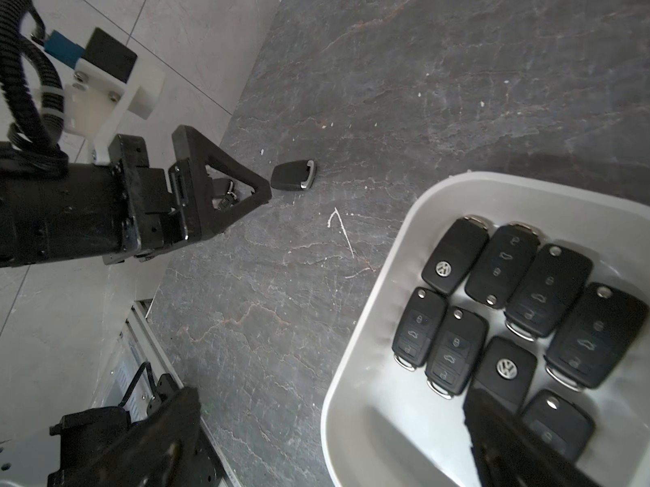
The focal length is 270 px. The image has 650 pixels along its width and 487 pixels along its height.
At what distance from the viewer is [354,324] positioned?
0.970ft

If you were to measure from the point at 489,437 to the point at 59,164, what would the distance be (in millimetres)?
230

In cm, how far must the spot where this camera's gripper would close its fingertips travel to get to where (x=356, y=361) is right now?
14.1

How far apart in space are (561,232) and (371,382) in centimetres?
19.5

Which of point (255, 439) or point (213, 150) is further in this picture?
point (255, 439)

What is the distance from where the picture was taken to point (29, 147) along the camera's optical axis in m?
0.14

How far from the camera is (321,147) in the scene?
0.39m

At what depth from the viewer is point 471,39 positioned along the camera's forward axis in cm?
29.2

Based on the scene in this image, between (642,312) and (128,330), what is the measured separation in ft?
2.50

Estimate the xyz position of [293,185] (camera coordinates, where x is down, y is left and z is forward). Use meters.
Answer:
(-0.076, 0.044, 0.385)

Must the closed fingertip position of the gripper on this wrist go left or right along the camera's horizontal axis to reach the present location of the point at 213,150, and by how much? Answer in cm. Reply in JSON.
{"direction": "left", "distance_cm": 7.9}

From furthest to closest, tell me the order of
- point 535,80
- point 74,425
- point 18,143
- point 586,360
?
point 74,425, point 535,80, point 586,360, point 18,143

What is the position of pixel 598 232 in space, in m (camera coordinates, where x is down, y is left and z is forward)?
(-0.007, -0.180, 0.172)

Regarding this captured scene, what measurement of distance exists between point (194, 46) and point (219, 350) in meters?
0.54

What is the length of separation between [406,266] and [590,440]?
0.502ft

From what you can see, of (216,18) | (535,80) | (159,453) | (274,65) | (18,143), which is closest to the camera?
(159,453)

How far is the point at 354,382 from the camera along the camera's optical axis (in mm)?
237

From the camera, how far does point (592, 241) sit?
182 mm

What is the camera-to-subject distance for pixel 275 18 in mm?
560

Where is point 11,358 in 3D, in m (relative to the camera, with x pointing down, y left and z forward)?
(0.191, 0.556, 0.508)

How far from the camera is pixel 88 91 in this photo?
0.19m

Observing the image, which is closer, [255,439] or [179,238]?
[179,238]

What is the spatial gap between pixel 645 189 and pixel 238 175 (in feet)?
0.96

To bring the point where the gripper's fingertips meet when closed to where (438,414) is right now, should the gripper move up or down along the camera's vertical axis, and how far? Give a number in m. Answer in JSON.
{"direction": "down", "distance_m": 0.084}

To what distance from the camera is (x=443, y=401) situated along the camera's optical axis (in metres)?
0.23

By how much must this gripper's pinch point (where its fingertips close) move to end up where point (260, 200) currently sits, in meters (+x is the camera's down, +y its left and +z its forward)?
(-0.083, 0.056, 0.126)

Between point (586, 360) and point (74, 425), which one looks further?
point (74, 425)
